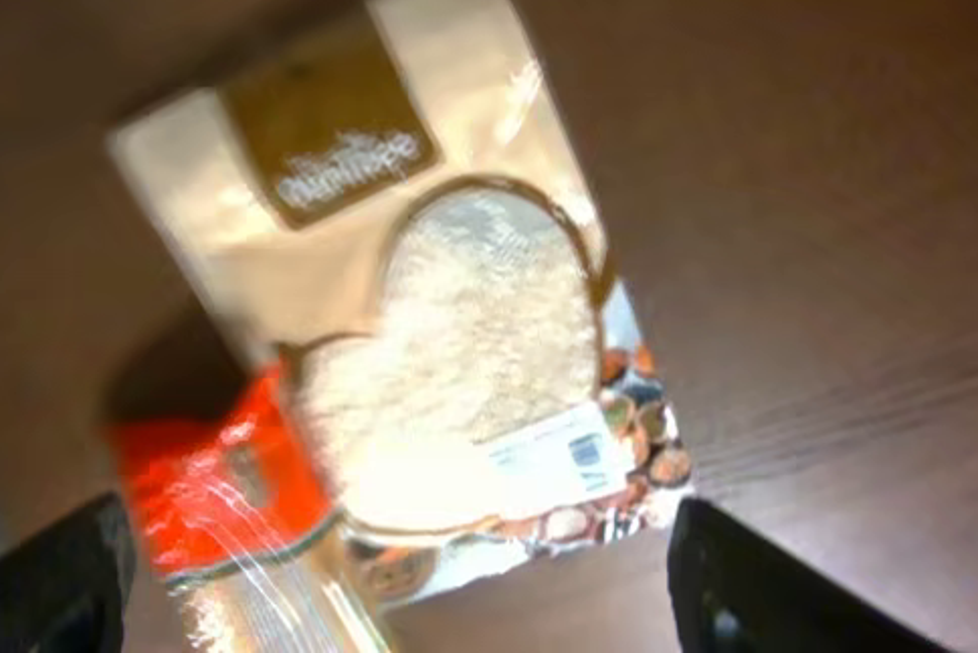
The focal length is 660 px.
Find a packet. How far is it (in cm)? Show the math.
Position in the image: (360, 189)
Edge pixels: (291, 41), (557, 550)
Apparent size = √((557 − 291)² + (550 − 41)²) = 574 px
Real size ≈ 22.7 cm
Distance = focal length × real size / apparent size = 660 × 22.7 / 574 = 26.1 cm
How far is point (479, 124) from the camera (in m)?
0.239
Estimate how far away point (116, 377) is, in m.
0.284
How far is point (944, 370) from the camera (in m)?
0.278
